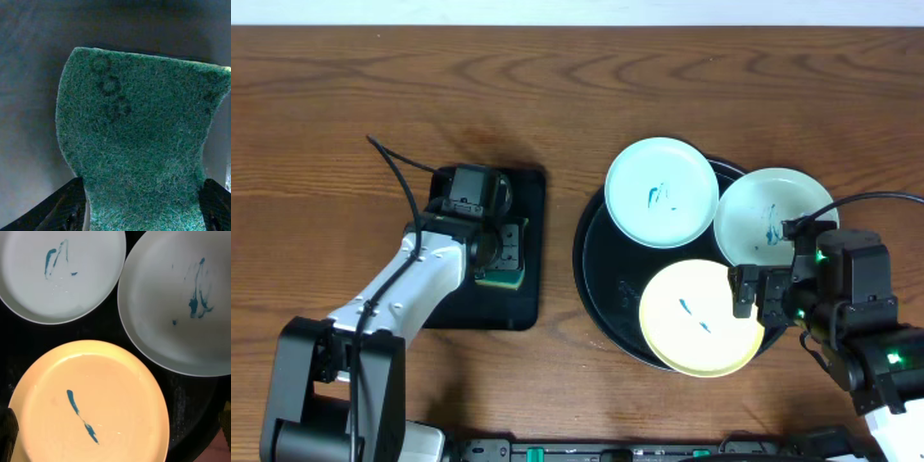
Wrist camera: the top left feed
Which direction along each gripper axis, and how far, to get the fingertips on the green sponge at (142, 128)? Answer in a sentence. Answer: To bring the fingertips to the green sponge at (142, 128), the gripper must move 0.0 cm right, 2.8 cm up and 0.6 cm forward.
